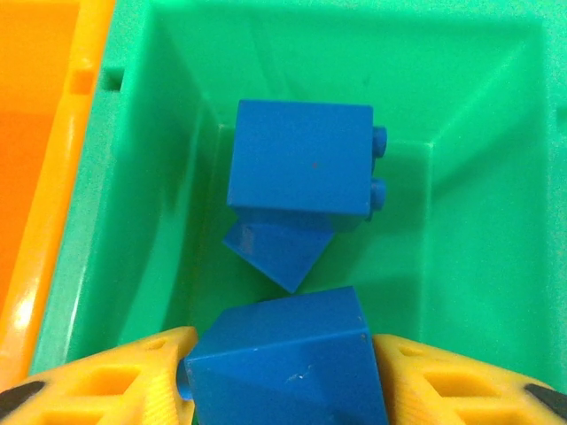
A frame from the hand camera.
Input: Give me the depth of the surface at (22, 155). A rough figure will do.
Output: 0.17 m
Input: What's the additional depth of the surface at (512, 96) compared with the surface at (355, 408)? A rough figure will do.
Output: 0.03 m
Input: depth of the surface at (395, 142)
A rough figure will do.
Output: 0.16 m
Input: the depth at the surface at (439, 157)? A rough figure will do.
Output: 0.15 m
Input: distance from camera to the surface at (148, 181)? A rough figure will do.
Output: 0.10 m
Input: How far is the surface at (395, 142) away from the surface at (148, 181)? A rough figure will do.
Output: 0.11 m
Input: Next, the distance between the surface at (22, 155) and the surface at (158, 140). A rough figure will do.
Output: 0.11 m
